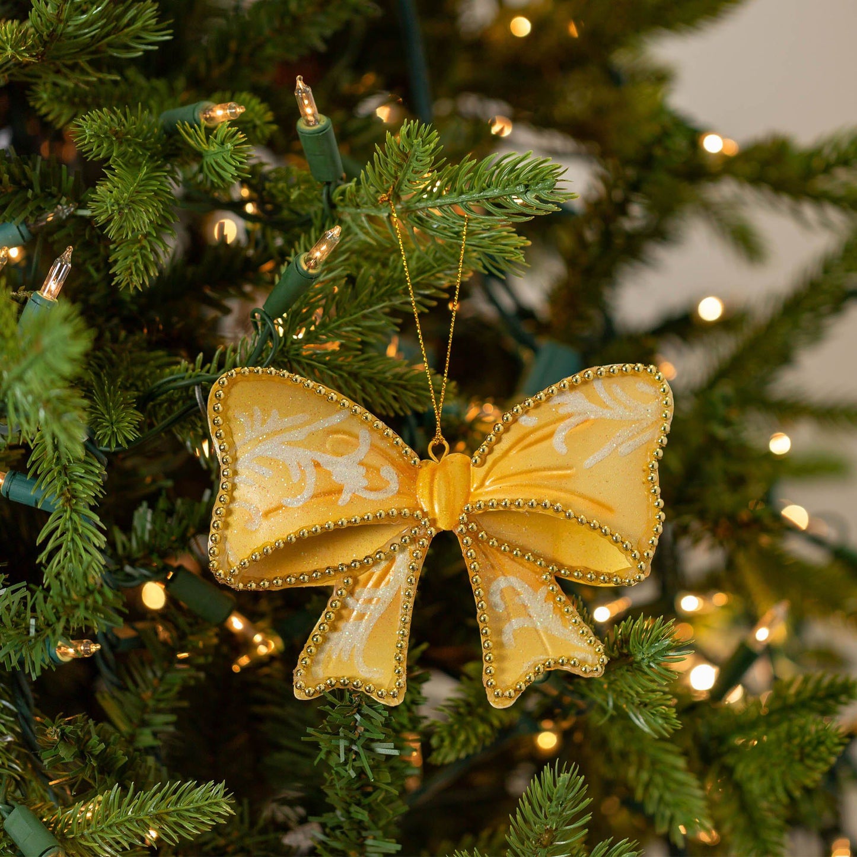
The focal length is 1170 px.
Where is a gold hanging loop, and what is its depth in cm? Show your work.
Location: (423, 344)
Edge pixels: (392, 190), (443, 455)
Size in pixels = sqrt((443 - 392)^2 + (455 - 190)^2) = 270 px
True size: about 7.7 cm
Depth = focal length * true size / size in pixels = 1170 * 7.7 / 270 = 33.4 cm
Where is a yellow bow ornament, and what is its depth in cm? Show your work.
Location: (400, 500)
Edge pixels: (212, 521), (660, 514)
Size in pixels = sqrt((660 - 212)^2 + (521 - 514)^2) = 448 px
True size: about 12.3 cm
Depth = focal length * true size / size in pixels = 1170 * 12.3 / 448 = 32.1 cm
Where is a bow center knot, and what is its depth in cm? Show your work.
Location: (445, 488)
Edge pixels: (439, 529), (452, 452)
Size in pixels = sqrt((452 - 439)^2 + (529 - 452)^2) = 78 px
True size: about 2.1 cm
Depth = focal length * true size / size in pixels = 1170 * 2.1 / 78 = 31.5 cm
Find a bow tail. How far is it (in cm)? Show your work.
Location: (366, 628)
Edge pixels: (308, 698), (424, 527)
Size in pixels = sqrt((424 - 308)^2 + (698 - 527)^2) = 207 px
True size: about 5.6 cm
Depth = focal length * true size / size in pixels = 1170 * 5.6 / 207 = 31.7 cm
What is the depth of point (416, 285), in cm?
33.5
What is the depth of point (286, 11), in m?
0.377
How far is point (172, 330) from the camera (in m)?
0.365
